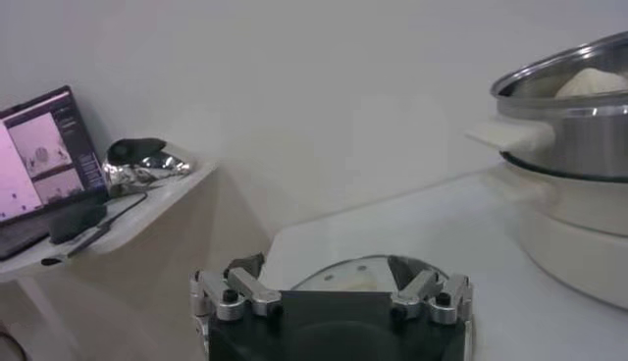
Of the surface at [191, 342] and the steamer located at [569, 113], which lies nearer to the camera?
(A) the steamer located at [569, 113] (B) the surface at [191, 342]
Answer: A
